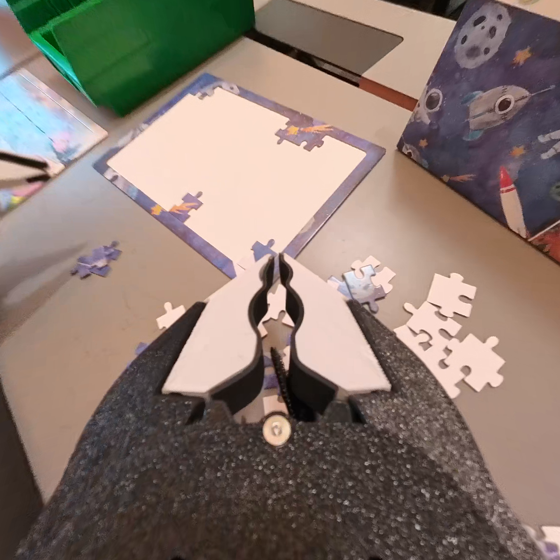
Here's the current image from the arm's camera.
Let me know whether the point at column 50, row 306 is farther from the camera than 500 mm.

No

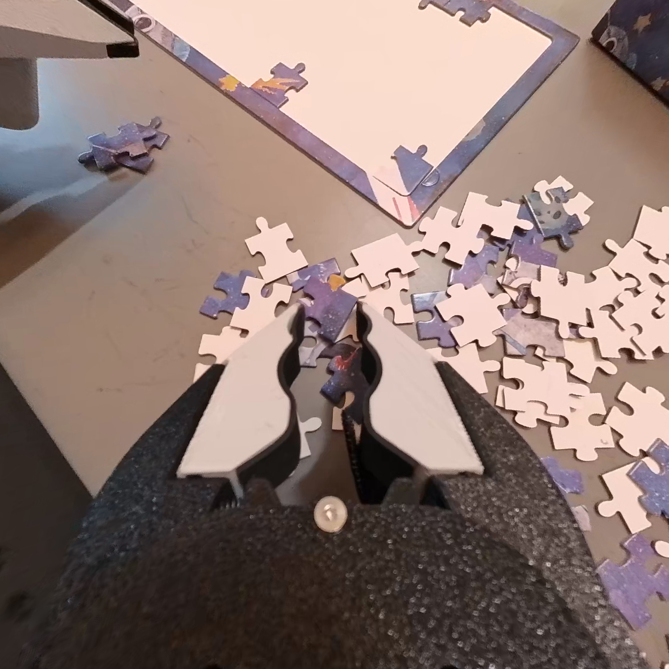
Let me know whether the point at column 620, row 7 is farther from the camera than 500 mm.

No

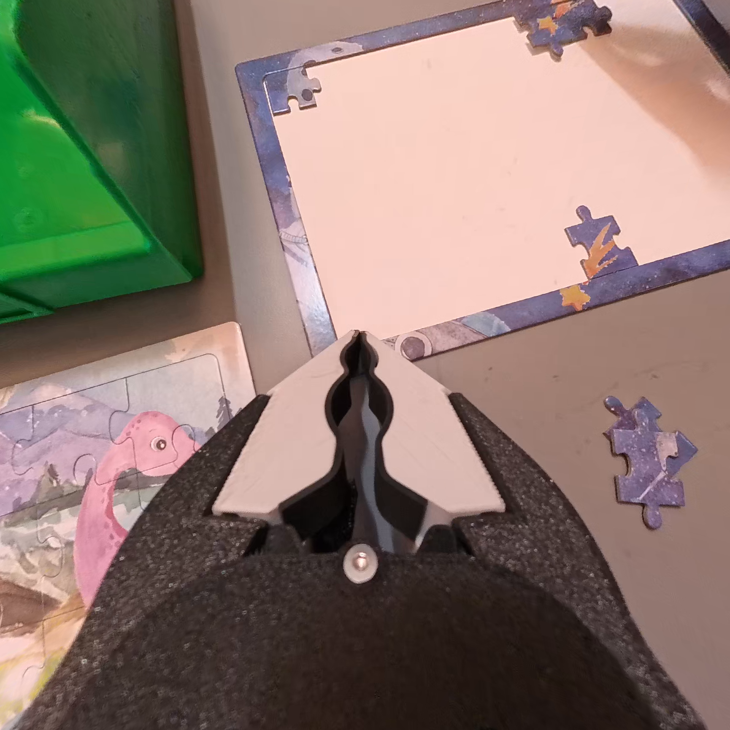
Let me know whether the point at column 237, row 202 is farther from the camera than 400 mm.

No

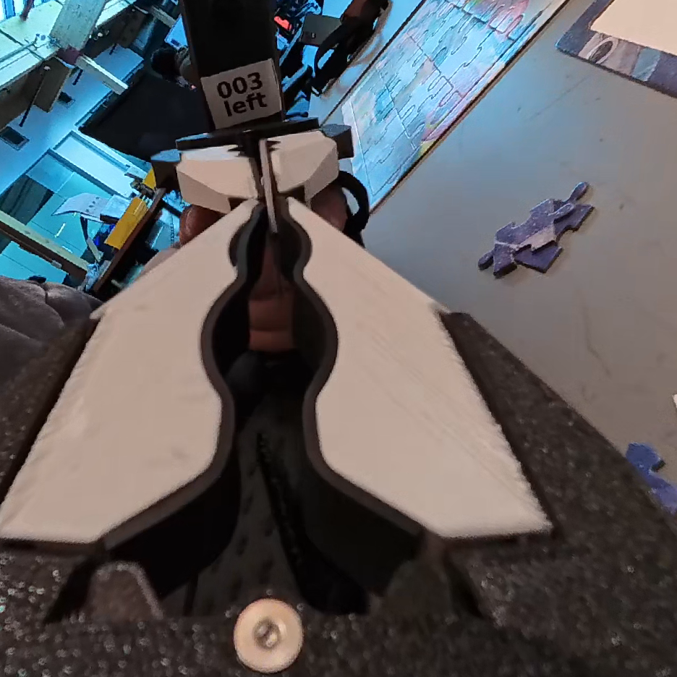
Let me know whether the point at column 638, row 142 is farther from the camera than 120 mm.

Yes

